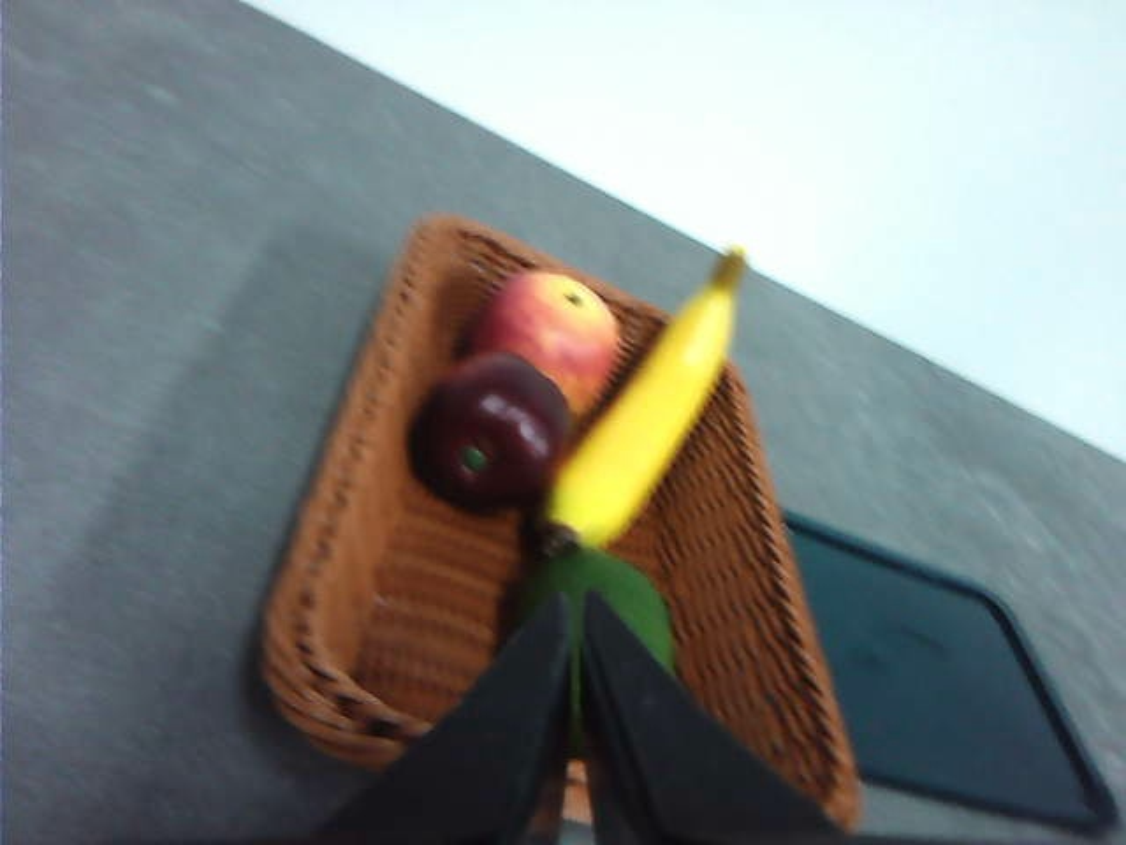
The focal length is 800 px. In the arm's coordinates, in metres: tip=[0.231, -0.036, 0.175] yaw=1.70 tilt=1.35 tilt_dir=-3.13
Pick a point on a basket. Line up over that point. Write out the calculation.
Basket: at (343, 601)
Going straight down, the gripper lands: below the picture
Gap right in the picture ≈ -0.021 m
Gap up in the picture ≈ 0.085 m
Picture right, in the arm's axes = (cos(yaw), sin(yaw)) = (cos(1.70), sin(1.70)) = (-0.129, 0.992)
Picture up, in the arm's axes = (-sin(yaw), cos(yaw)) = (-0.992, -0.129)
Move = gap right · picture right + gap up · picture up = -0.021 · (-0.129, 0.992) + 0.085 · (-0.992, -0.129) = (-0.082, -0.032) m
Goal = tip + move = (0.231, -0.036) + (-0.082, -0.032) = (0.149, -0.068) m
Distance to move = √((-0.082)² + (-0.032)²) = 0.088 m
Lined up before moving (within 0.02 m)? 0.088 ≥ 0.02, so no
